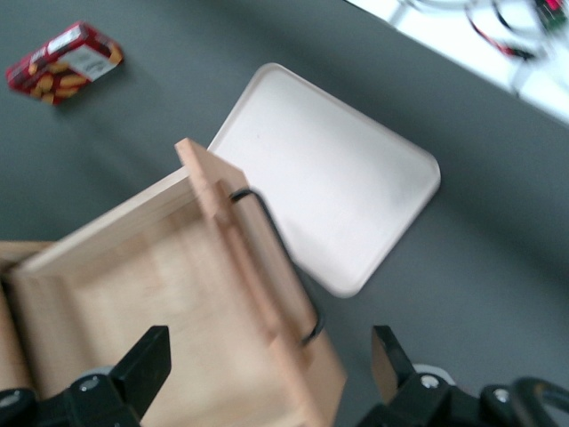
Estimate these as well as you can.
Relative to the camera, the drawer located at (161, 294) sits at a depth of 387 mm.
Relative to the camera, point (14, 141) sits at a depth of 808 mm.
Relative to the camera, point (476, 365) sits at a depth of 526 mm.
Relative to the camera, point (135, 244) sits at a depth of 399 mm.
